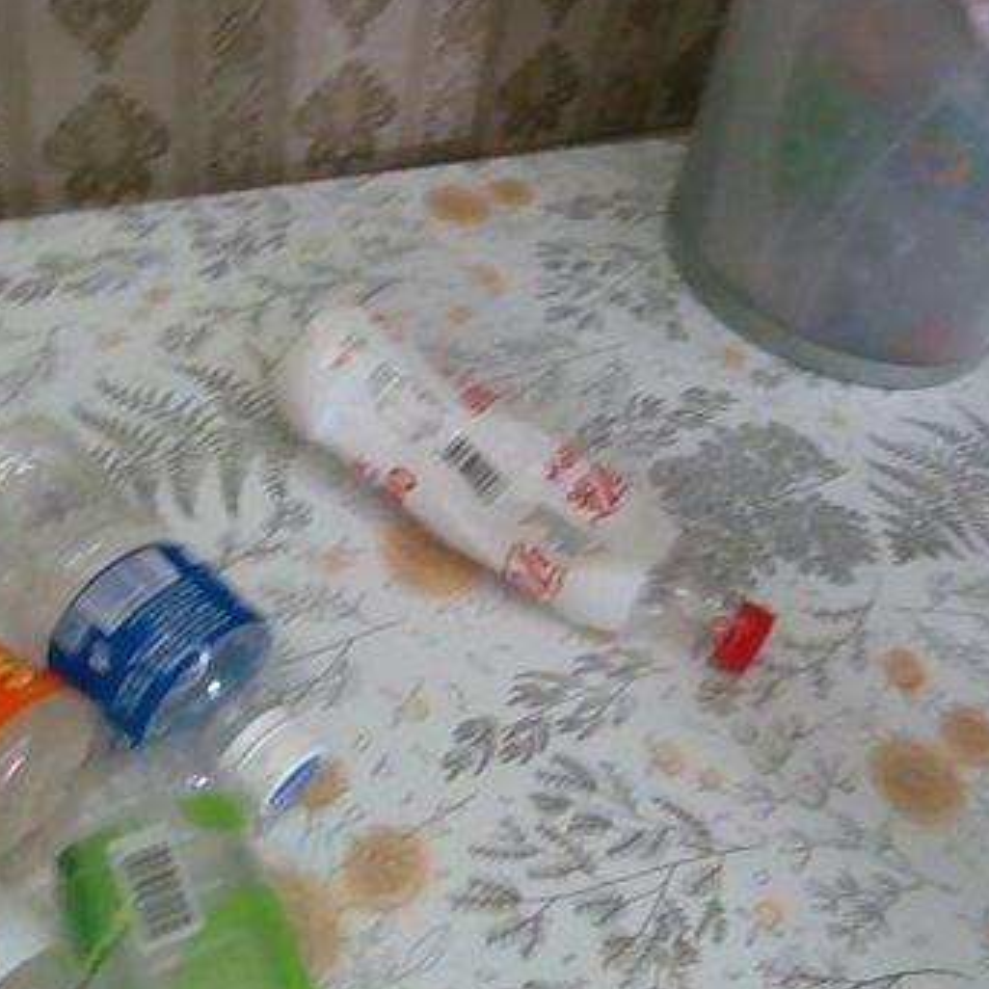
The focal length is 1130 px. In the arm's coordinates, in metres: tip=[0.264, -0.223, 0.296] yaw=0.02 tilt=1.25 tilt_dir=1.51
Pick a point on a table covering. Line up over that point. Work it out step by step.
Table covering: at (785, 958)
Where the gripper would land: below the picture
Error right in the picture ~ 0.157 m
Error up in the picture ~ 0.122 m
Picture right, in the arm's axes = (cos(yaw), sin(yaw)) = (cos(0.02), sin(0.02)) = (1.000, 0.020)
Picture up, in the arm's axes = (-sin(yaw), cos(yaw)) = (-0.020, 1.000)
Move = error right * picture right + error up * picture up = 0.157 * (1.000, 0.020) + 0.122 * (-0.020, 1.000) = (0.155, 0.125) m
Target = tip + move = (0.264, -0.223) + (0.155, 0.125) = (0.419, -0.098) m
Distance to move = sqrt(0.155**2 + 0.125**2) = 0.199 m
Lined up before moving (within 0.02 m)? 0.199 >= 0.02, so no
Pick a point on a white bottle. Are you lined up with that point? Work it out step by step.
White bottle: at (438, 452)
Where the gripper would land: below the picture
Error right in the picture ~ 0.021 m
Error up in the picture ~ 0.310 m
Picture right, in the arm's axes = (cos(yaw), sin(yaw)) = (cos(0.02), sin(0.02)) = (1.000, 0.020)
Picture up, in the arm's axes = (-sin(yaw), cos(yaw)) = (-0.020, 1.000)
Move = error right * picture right + error up * picture up = 0.021 * (1.000, 0.020) + 0.310 * (-0.020, 1.000) = (0.015, 0.310) m
Target = tip + move = (0.264, -0.223) + (0.015, 0.310) = (0.279, 0.087) m
Distance to move = sqrt(0.015**2 + 0.310**2) = 0.310 m
Lined up (within 0.02 m)? 0.310 >= 0.02, so no
